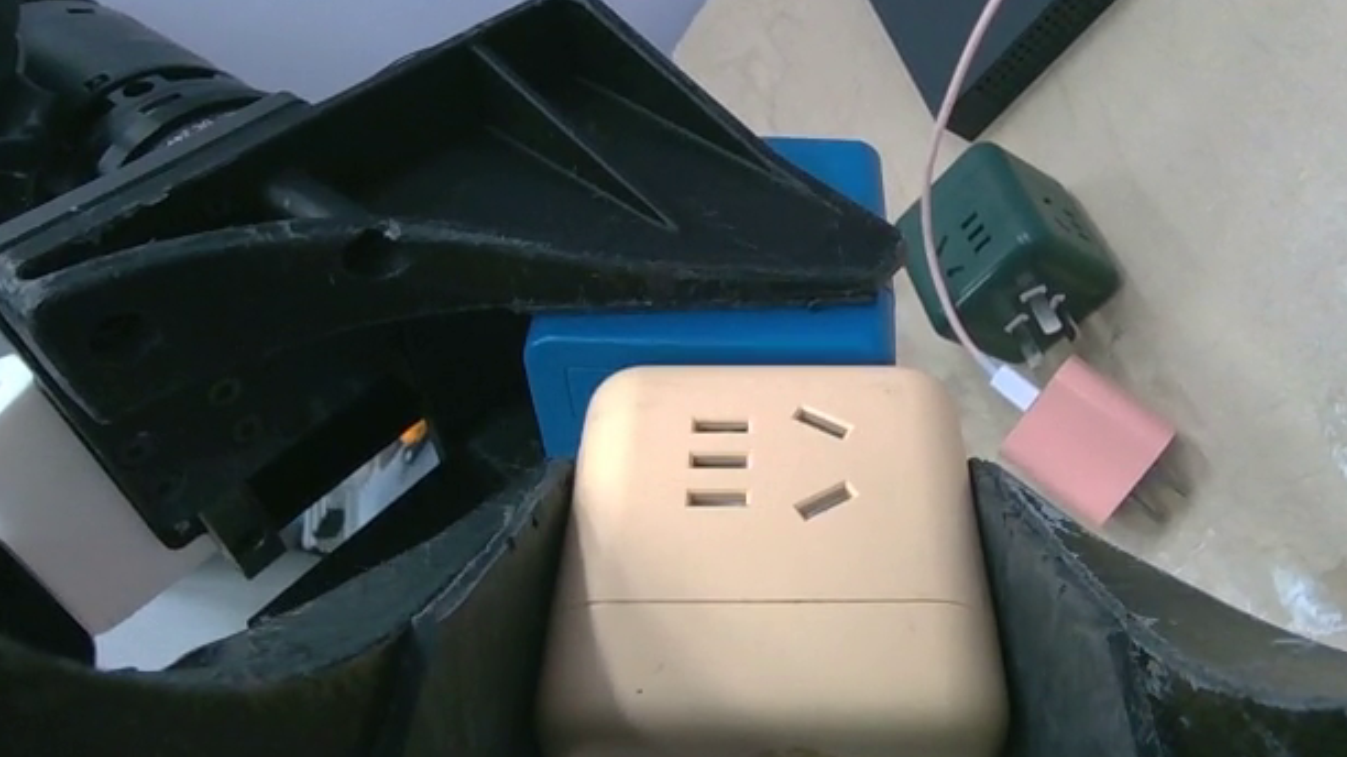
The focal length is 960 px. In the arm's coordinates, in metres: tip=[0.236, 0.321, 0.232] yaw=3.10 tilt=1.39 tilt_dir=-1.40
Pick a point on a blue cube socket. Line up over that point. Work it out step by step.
Blue cube socket: pixel (582, 344)
Spot straight below the gripper: (1343, 635)
Offset right in the image ≈ -0.012 m
Offset up in the image ≈ 0.019 m
Image right, in the arm's axes = (cos(yaw), sin(yaw)) = (cos(3.10), sin(3.10)) = (-0.999, 0.042)
Image up, in the arm's axes = (-sin(yaw), cos(yaw)) = (-0.042, -0.999)
Move = offset right × image right + offset up × image up = -0.012 × (-0.999, 0.042) + 0.019 × (-0.042, -0.999) = (0.011, -0.019) m
Goal = tip + move = (0.236, 0.321) + (0.011, -0.019) = (0.247, 0.302) m
Length of the move = √(0.011² + (-0.019)²) = 0.022 m
Lined up before the move (within 0.02 m)? 0.022 ≥ 0.02, so no
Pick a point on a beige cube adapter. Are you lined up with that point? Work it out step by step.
Beige cube adapter: pixel (775, 681)
Spot straight below the gripper: (1343, 635)
Offset right in the image ≈ 0.021 m (as if seen from straight overhead; perspective puts the point's pixel left of the landing spot)
Offset up in the image ≈ -0.032 m
Image right, in the arm's axes = (cos(yaw), sin(yaw)) = (cos(3.10), sin(3.10)) = (-0.999, 0.042)
Image up, in the arm's axes = (-sin(yaw), cos(yaw)) = (-0.042, -0.999)
Move = offset right × image right + offset up × image up = 0.021 × (-0.999, 0.042) + (-0.032) × (-0.042, -0.999) = (-0.020, 0.033) m
Goal = tip + move = (0.236, 0.321) + (-0.020, 0.033) = (0.216, 0.354) m
Length of the move = √((-0.020)² + 0.033²) = 0.039 m
Lined up (within 0.02 m)? 0.039 ≥ 0.02, so no
